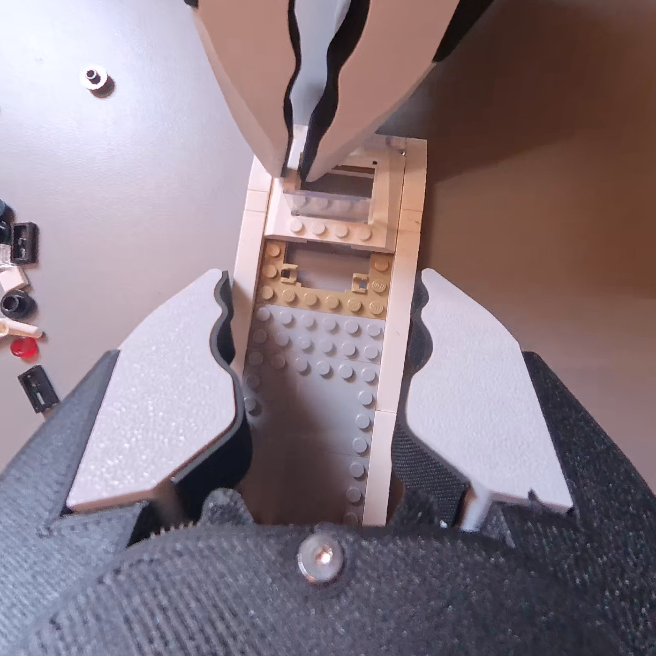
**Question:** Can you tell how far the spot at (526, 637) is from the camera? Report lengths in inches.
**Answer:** About 1.8 in.

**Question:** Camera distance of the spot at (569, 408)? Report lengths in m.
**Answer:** About 0.078 m.

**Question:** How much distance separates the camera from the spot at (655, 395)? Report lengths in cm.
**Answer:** About 14.2 cm.

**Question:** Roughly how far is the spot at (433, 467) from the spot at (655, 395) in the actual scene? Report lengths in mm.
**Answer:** About 124 mm.

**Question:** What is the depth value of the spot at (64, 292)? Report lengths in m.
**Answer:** About 0.146 m.

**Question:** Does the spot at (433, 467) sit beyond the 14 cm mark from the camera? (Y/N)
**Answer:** N.

